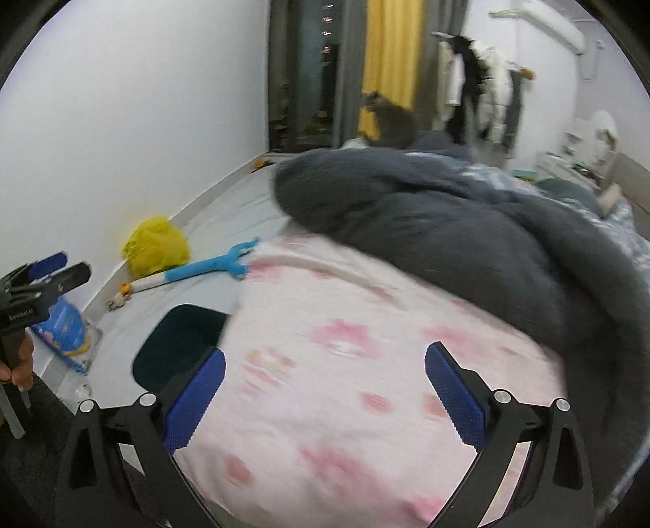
### Between the point at 267,213 and the pink bedsheet seen at 345,366, what's closest to the camera?
The pink bedsheet seen at 345,366.

### Where along the depth axis is the point at 318,344, counting from the camera?
24.9 cm.

### Depth of the point at 342,85 from the viewer?
146.9 cm.

### Please report the distance between the lens and the point at 241,420.
18.7 cm.

### Can you tell how far the point at 424,103 is from the camera?
138.0 cm.

